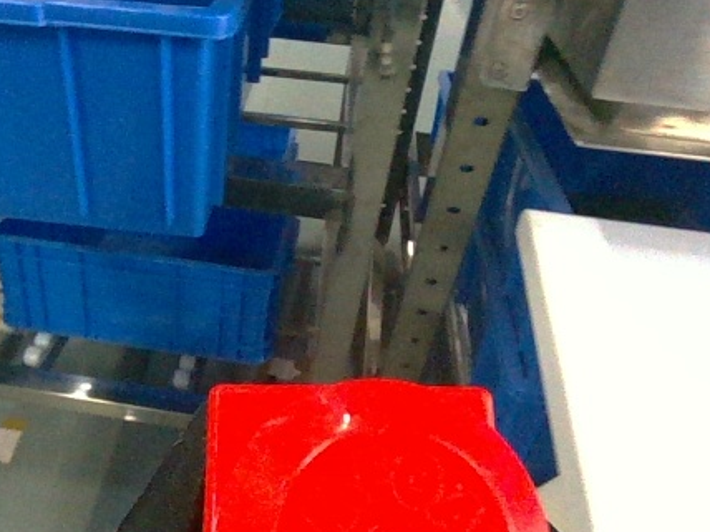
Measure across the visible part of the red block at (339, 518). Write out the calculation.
Actual size ≈ 3.3 cm
Opposite edges: (204, 518), (544, 518)
Size in pixels = 544 − 204 = 340 px
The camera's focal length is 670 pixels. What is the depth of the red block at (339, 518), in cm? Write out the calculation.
Depth = focal length × actual size ÷ size in pixels = 670 × 3.3 ÷ 340 = 6.5 cm
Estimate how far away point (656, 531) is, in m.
0.322
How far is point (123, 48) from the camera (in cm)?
42.6
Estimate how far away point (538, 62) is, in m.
0.556
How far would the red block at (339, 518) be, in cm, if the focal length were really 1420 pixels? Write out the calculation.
Depth = focal length × actual size ÷ size in pixels = 1420 × 3.3 ÷ 340 = 13.8 cm
